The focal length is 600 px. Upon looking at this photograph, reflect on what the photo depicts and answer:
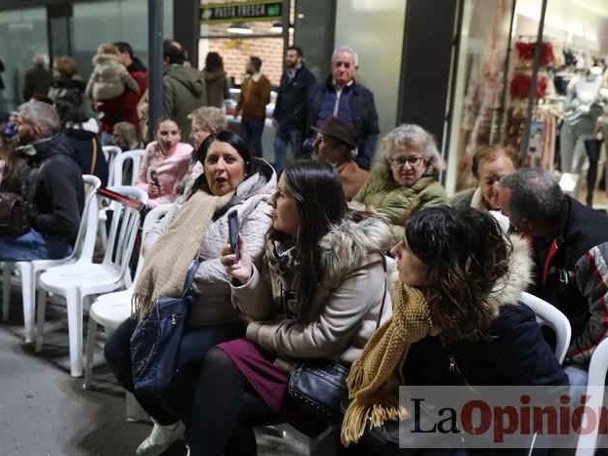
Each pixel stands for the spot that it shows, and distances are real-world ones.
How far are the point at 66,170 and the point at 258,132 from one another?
11.0ft

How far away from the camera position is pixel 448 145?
5334 millimetres

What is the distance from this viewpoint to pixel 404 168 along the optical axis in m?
2.64

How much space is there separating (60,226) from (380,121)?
3434mm

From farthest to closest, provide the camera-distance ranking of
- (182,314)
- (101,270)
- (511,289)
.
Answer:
1. (101,270)
2. (182,314)
3. (511,289)

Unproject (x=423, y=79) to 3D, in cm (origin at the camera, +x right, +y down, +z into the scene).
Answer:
(103, -128, 523)

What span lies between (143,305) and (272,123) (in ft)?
13.7

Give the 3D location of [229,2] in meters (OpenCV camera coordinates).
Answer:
(-0.84, -2.54, 6.81)

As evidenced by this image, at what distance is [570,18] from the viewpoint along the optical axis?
4.83 meters

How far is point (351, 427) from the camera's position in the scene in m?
1.44

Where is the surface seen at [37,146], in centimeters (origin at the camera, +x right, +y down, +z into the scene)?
(-131, -40, 295)

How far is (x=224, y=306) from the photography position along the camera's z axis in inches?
78.7

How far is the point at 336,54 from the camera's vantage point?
417cm

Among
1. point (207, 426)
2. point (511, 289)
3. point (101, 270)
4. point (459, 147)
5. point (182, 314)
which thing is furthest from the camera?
point (459, 147)

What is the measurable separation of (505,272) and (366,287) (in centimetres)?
40

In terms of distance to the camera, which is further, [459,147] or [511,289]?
[459,147]

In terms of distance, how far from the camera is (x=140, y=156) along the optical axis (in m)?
4.11

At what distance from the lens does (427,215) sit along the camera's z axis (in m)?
1.36

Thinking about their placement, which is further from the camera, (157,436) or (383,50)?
(383,50)

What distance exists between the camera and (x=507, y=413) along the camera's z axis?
1.42 metres

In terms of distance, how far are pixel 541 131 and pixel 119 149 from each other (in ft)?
11.1

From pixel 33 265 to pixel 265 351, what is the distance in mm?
1739

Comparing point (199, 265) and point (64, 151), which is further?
point (64, 151)
